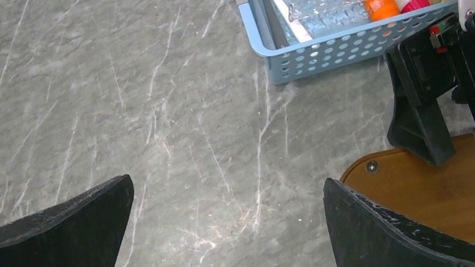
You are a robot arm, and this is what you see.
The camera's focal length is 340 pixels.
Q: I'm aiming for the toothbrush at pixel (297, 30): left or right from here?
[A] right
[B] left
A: [A] right
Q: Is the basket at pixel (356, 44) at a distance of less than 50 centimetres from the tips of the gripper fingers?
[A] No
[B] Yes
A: [B] Yes
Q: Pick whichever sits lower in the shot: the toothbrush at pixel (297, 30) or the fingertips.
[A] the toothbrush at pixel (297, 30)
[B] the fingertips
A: [B] the fingertips
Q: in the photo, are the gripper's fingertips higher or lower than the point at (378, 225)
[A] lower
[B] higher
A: [B] higher
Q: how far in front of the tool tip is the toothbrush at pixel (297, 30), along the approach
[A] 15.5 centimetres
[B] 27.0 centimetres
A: [B] 27.0 centimetres
